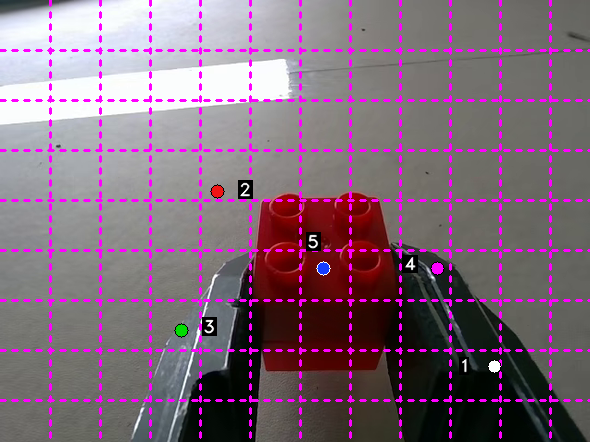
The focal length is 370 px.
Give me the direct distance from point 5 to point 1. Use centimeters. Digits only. 3.5
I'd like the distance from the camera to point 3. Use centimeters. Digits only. 6.7
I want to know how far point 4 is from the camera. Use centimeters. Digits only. 7.4
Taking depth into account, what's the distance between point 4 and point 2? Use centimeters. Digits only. 10.5
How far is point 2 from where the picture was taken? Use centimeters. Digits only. 15.7
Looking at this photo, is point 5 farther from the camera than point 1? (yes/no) Yes.
